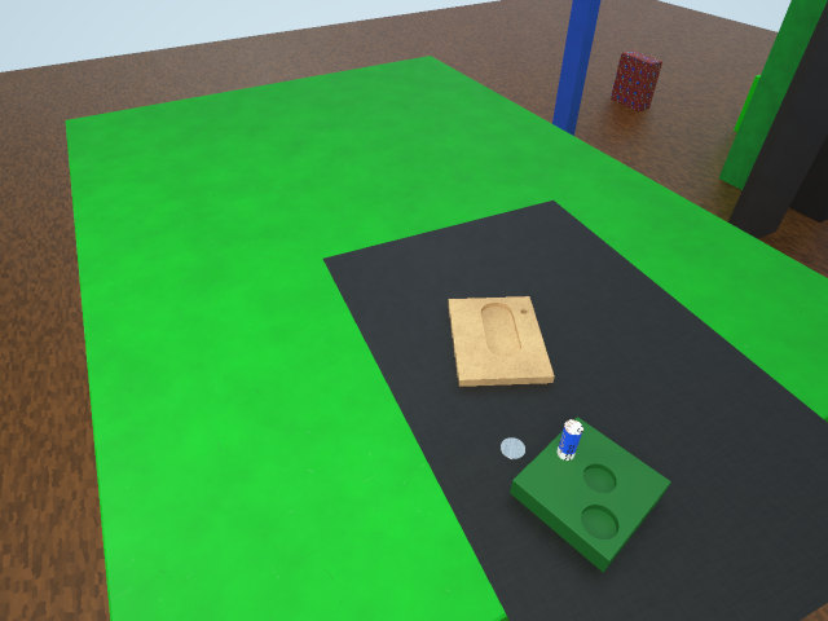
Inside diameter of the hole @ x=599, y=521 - 28 mm
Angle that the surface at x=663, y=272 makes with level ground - 0°
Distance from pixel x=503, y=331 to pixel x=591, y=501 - 211 mm
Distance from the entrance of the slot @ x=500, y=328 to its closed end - 6 mm
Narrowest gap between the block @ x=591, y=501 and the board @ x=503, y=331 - 57 mm
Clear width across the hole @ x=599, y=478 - 26 mm
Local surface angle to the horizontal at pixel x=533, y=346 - 0°
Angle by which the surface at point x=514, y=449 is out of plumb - 90°
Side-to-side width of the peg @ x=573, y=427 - 14 mm
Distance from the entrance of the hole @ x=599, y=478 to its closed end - 6 mm
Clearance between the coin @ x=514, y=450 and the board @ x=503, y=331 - 63 mm
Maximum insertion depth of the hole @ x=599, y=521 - 7 mm
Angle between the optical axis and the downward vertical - 48°
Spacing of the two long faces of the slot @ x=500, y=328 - 36 mm
